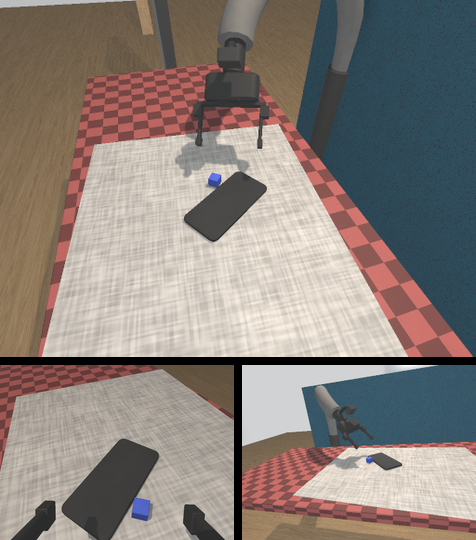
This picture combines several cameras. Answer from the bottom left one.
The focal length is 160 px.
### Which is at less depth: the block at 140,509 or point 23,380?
That would be the block at 140,509.

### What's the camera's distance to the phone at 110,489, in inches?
Maybe 8.6 inches.

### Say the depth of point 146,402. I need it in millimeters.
Roughly 375 millimeters from the viewpoint.

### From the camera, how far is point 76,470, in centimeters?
Approximately 25.2 centimeters.

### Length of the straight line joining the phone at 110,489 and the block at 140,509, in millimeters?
Roughly 52 millimeters.

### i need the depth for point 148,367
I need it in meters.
The camera is 0.519 meters from point 148,367.

